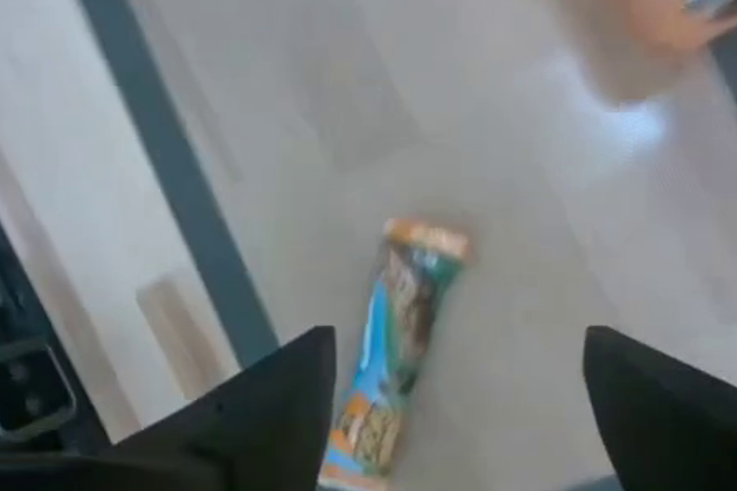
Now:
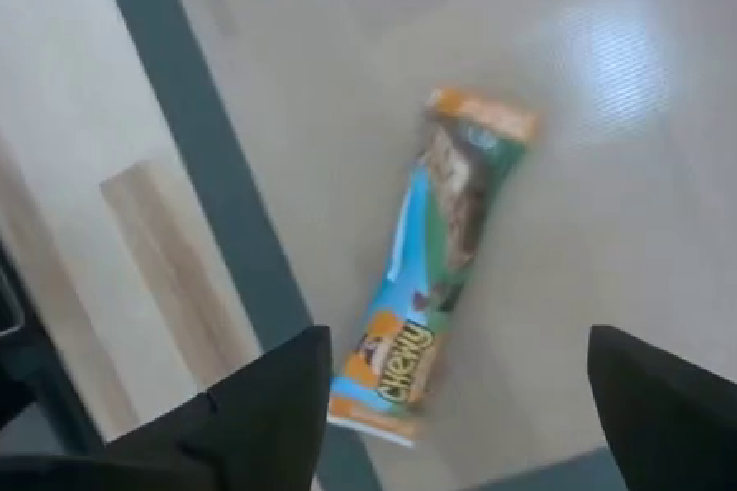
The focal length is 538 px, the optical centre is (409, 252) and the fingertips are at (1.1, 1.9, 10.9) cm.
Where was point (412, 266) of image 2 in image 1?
[376, 359]
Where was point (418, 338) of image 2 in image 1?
[383, 415]
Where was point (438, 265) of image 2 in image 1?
[396, 358]
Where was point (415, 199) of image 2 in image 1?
[377, 306]
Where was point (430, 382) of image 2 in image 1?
[396, 450]
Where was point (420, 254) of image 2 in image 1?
[382, 349]
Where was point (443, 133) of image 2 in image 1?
[395, 256]
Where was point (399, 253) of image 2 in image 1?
[367, 348]
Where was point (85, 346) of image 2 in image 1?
[121, 417]
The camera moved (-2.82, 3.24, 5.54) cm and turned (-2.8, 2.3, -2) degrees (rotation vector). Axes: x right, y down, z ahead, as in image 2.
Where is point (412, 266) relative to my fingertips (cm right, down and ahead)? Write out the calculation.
Same point in image 1: (376, 359)
Lens distortion: small
Without the rotation = (376, 359) rotated by (2.8, -2.3, 2) degrees = (351, 331)
Shift in y = 331 − 266 = 65 px
Pixels from centre = 331 − 252 = 79 px
Depth = (focal length × move down − pixels from centre × move ahead) ÷ shift = (538 × 3.24 − 79 × 5.54) ÷ 65 = (1743.12 − 437.66) ÷ 65 = 1305.46 ÷ 65 = 20.1 cm
Right of the camera = (x − centre x) × depth ÷ focal length = (412 − 409) × 20.1 ÷ 538 = 0.1 cm
Down from the camera = (y − centre y) × depth ÷ focal length = (266 − 252) × 20.1 ÷ 538 = 0.5 cm
Offset = (right, down, depth) − fingertips = (0.1, 0.5, 20.1) − (1.1, 1.9, 10.9) = (-1.0, -1.4, 9.2) cm
Would the fingertips close on that exact spot? no
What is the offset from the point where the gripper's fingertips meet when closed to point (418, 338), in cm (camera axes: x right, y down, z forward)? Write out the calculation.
Same point in image 1: (383, 415)
Lens distortion: small
Without the rotation = (383, 415) rotated by (2.8, -2.3, 2) degrees = (357, 386)
Shift in x = 357 − 418 = -61 px
Pixels from centre = 357 − 409 = -52 px
Depth = (focal length × move right − pixels from centre × move ahead) ÷ shift = (538 × (-2.82) − (-52) × 5.54) ÷ (-61) = (-1517.16 − (-288.08)) ÷ (-61) = -1229.08 ÷ (-61) = 20.1 cm
Right of the camera = (x − centre x) × depth ÷ focal length = (418 − 409) × 20.1 ÷ 538 = 0.3 cm
Down from the camera = (y − centre y) × depth ÷ focal length = (338 − 252) × 20.1 ÷ 538 = 3.2 cm
Offset = (right, down, depth) − fingertips = (0.3, 3.2, 20.1) − (1.1, 1.9, 10.9) = (-0.8, 1.3, 9.2) cm
Would the fingertips close on that exact spot? no
